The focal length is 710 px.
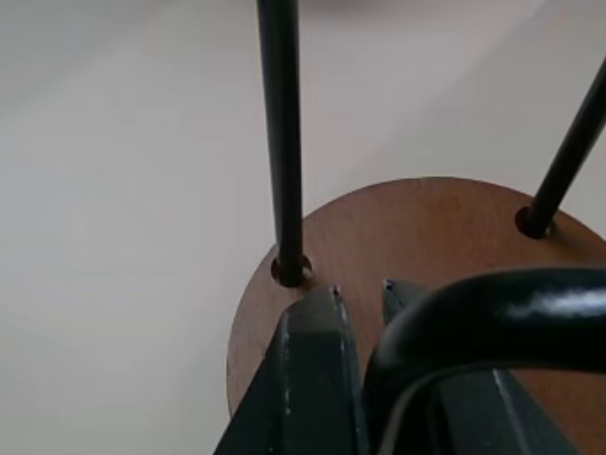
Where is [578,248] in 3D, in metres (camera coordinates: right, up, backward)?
(0.062, -0.005, -0.159)

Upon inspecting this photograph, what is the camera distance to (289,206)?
4.92 inches

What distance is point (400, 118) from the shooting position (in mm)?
217

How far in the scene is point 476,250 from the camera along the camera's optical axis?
15.7cm

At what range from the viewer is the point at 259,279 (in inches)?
6.05

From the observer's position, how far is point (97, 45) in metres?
0.23

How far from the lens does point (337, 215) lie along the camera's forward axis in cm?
16.9

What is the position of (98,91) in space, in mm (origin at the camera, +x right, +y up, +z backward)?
(-64, 42, -218)

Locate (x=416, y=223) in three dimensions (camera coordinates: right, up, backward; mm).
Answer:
(26, 1, -162)

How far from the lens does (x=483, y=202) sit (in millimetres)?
165

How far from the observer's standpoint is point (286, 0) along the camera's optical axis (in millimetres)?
87

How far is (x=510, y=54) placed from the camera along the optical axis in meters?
0.23

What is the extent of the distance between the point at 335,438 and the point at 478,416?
0.58 inches

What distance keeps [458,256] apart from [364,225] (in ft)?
0.07

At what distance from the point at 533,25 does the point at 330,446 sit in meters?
0.21
